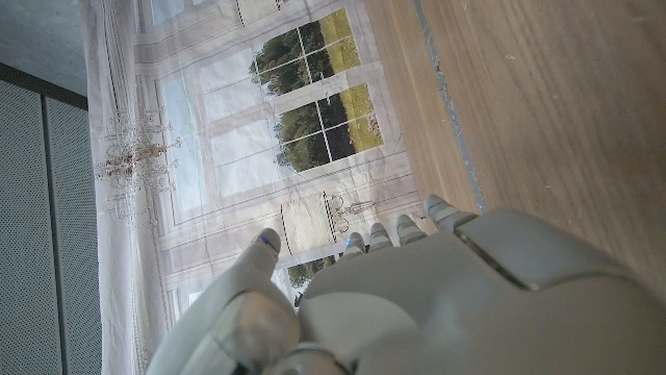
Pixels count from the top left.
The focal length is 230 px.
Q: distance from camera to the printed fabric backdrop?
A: 602 mm.
